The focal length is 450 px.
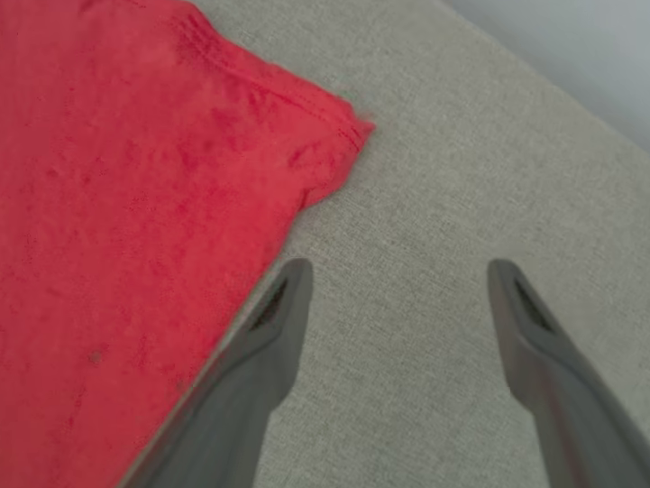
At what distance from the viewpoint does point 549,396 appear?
6.8cm

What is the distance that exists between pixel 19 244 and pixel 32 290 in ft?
0.069

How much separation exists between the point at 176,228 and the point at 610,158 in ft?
0.815

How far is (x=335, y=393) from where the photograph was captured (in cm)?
21.9

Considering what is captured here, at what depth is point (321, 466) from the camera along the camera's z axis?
0.218 metres

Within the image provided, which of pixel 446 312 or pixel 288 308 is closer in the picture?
pixel 288 308

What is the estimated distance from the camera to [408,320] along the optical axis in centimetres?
22.3

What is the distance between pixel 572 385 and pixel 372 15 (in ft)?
0.737

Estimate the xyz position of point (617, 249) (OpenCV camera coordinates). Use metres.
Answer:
(0.174, 0.003, 0.239)

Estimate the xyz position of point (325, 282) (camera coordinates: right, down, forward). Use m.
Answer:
(0.000, 0.019, 0.220)

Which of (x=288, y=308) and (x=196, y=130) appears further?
(x=196, y=130)

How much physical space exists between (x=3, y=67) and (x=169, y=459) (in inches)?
8.76

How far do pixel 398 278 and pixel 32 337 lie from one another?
168 millimetres

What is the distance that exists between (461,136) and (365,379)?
13.9cm

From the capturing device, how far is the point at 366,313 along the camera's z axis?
22.1 cm

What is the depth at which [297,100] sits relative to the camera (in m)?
0.224

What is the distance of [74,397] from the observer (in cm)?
21.2

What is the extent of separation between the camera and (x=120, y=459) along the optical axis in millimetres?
213

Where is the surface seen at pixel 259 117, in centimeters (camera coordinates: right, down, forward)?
(-3.2, -6.2, 22.2)

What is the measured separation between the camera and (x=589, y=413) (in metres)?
0.061
